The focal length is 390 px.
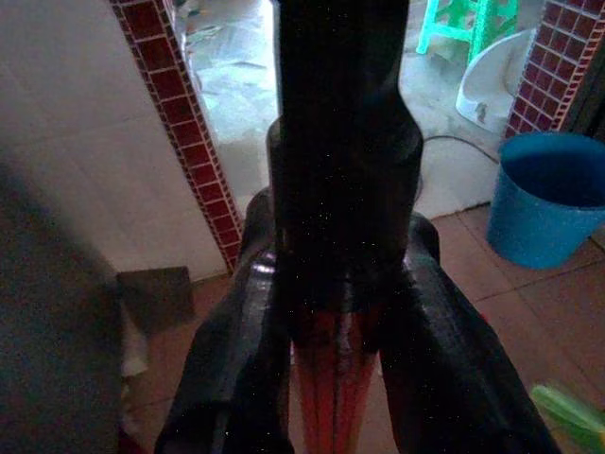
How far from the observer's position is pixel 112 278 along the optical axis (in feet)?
3.173

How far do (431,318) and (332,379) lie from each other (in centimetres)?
3.6

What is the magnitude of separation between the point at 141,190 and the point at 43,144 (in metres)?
0.190

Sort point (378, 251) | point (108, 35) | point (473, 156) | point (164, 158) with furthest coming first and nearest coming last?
1. point (473, 156)
2. point (164, 158)
3. point (108, 35)
4. point (378, 251)

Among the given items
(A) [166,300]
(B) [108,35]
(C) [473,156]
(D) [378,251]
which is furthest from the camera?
(C) [473,156]

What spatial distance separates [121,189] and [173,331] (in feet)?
1.224

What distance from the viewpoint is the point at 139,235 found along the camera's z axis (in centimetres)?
90.7

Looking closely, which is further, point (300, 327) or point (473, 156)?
point (473, 156)

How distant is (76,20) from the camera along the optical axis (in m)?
0.569

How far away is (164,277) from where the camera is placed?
1002 millimetres

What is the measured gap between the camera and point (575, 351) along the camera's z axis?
0.848 metres

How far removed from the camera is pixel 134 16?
587 millimetres

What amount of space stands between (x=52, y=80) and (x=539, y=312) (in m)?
1.092

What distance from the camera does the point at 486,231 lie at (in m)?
1.059

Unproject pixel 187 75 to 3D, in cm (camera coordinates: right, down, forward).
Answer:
(-20.7, -25.7, 67.2)

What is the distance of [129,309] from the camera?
96.2 cm

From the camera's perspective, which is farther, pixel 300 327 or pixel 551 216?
pixel 551 216

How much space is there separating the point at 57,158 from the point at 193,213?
285 mm

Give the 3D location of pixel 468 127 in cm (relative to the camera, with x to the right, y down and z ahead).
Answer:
(58.4, -34.7, 139.7)

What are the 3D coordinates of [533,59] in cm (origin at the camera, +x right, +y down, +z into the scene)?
(61.7, -44.6, 105.1)

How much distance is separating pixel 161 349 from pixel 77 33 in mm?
683

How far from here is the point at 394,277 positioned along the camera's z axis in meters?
0.068

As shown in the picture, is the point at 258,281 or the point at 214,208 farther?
the point at 214,208
